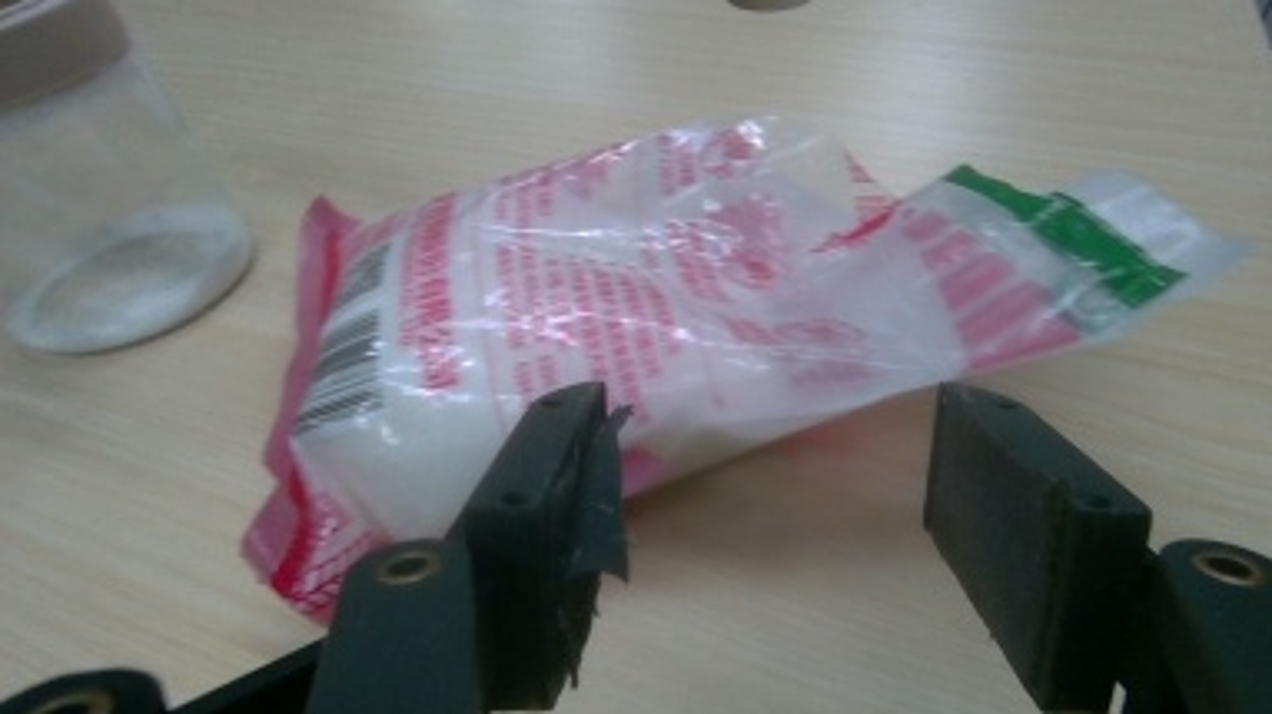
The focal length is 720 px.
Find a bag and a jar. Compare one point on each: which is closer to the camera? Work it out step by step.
Bag: at (715, 300), depth ≈ 17.3 cm
Jar: at (101, 220), depth ≈ 21.2 cm
Depths: 17.3 < 21.2
Closer: bag
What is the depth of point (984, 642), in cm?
15.2
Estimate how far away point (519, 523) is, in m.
0.072
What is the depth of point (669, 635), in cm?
15.8
